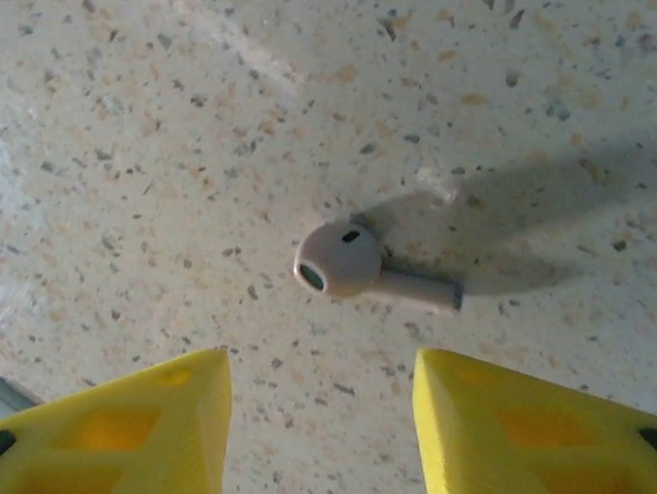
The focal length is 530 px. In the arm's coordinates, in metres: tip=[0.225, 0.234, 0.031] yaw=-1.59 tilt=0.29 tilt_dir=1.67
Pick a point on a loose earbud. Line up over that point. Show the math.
Loose earbud: pixel (345, 260)
Going straight down, the gripper lands at: (352, 288)
Offset right in the picture ~ 0.001 m
Offset up in the picture ~ 0.014 m
Picture right, in the arm's axes = (cos(yaw), sin(yaw)) = (cos(-1.59), sin(-1.59)) = (-0.019, -1.000)
Picture up, in the arm's axes = (-sin(yaw), cos(yaw)) = (1.000, -0.019)
Move = offset right * picture right + offset up * picture up = 0.001 * (-0.019, -1.000) + 0.014 * (1.000, -0.019) = (0.014, -0.001) m
New position = tip + move = (0.225, 0.234) + (0.014, -0.001) = (0.239, 0.233) m
Length of the move = sqrt(0.014**2 + (-0.001)**2) = 0.014 m
Already lined up (within 0.02 m)? 0.014 < 0.02, so yes
